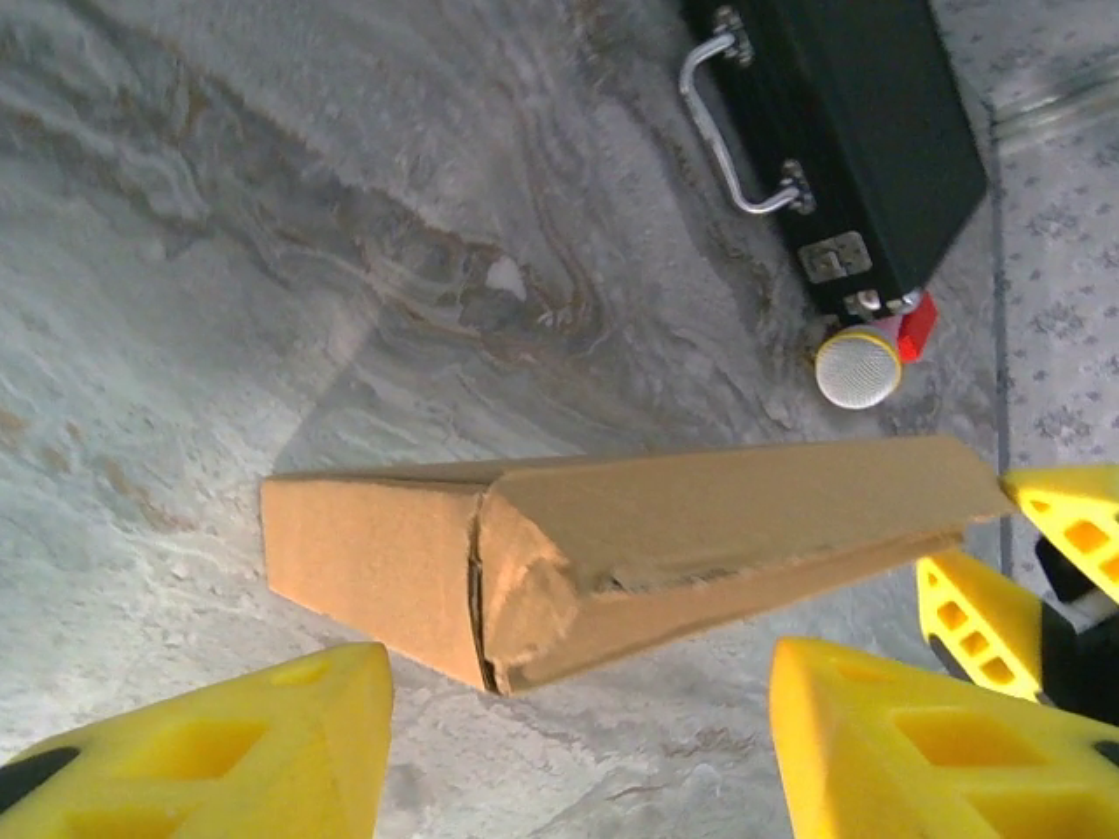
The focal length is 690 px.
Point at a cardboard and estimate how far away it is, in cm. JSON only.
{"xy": [511, 575], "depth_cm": 12.3}
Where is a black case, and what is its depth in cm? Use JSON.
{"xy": [848, 95], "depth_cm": 39.5}
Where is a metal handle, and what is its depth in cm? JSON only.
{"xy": [728, 42], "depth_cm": 38.7}
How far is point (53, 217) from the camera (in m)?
0.20
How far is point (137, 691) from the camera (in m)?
0.21
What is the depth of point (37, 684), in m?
0.19
